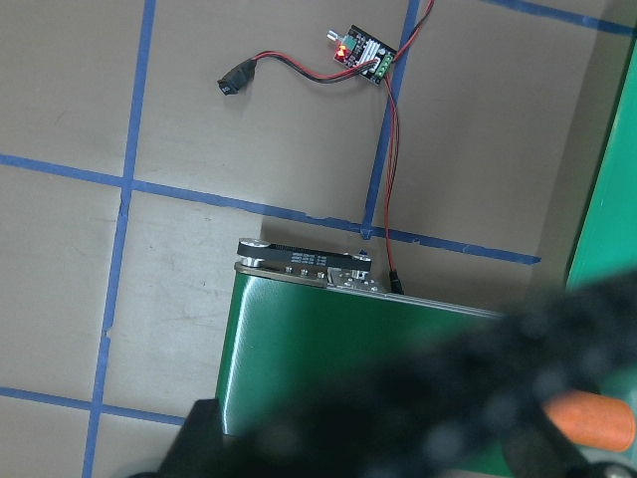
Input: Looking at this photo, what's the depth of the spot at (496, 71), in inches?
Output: About 17.6 in.
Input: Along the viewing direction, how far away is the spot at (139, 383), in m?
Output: Estimated at 0.483 m.
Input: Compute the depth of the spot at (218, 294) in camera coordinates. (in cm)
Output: 47.1 cm, roughly.
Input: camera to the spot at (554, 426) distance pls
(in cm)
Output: Maybe 11.9 cm.
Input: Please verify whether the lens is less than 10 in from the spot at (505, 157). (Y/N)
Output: N.
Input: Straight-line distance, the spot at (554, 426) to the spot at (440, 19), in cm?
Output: They're about 41.4 cm apart.
